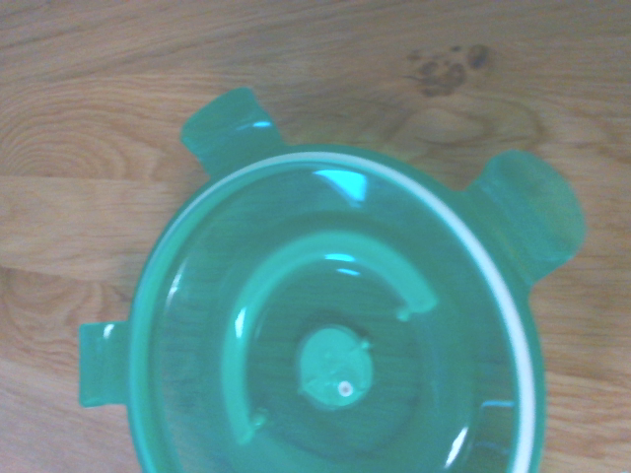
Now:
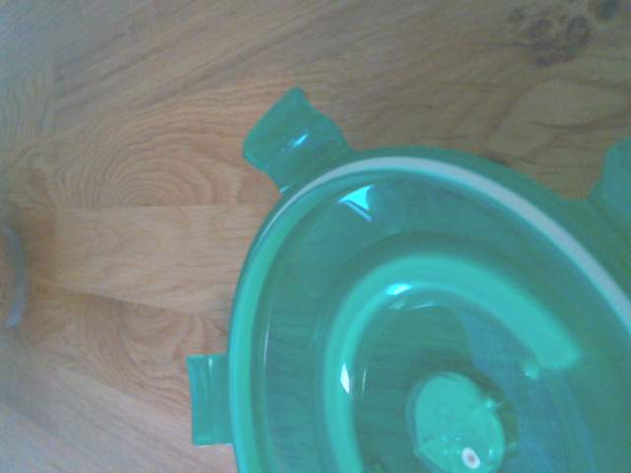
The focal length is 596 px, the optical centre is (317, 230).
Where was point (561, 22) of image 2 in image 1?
[445, 65]
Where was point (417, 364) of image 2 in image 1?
[312, 320]
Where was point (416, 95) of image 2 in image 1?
[329, 105]
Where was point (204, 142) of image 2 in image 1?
[121, 121]
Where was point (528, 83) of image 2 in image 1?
[417, 107]
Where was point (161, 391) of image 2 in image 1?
[48, 355]
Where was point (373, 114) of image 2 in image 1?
[290, 116]
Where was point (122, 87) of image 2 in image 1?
[32, 58]
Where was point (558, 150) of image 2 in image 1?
[434, 160]
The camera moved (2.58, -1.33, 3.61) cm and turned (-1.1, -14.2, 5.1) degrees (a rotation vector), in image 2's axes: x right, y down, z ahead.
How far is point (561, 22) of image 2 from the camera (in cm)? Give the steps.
In image 1: (445, 65)
Lens distortion: small
With the camera's turn undone = (445, 65) rotated by (1.1, 14.2, -5.1) degrees = (595, 19)
Disparity in x = 595 - 561 = 34 px
Pixels from centre = 595 - 317 = 278 px
Depth = (focal length * move right - pixels from centre * move ahead) / disparity = (596 * 2.58 - 278 * 3.61) / 34 = (1537.68 - 1003.58) / 34 = 534.1 / 34 = 15.7 cm
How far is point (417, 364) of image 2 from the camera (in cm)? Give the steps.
In image 1: (312, 320)
Lens distortion: small
With the camera's turn undone = (312, 320) rotated by (1.1, 14.2, -5.1) degrees = (470, 304)
Disparity in y = 304 - 364 = -60 px
Pixels from centre = 304 - 230 = 74 px
Depth = (focal length * move down - pixels from centre * move ahead) / disparity = (596 * (-1.33) - 74 * 3.61) / (-60) = (-792.68 - 267.14) / (-60) = -1059.82 / (-60) = 17.7 cm
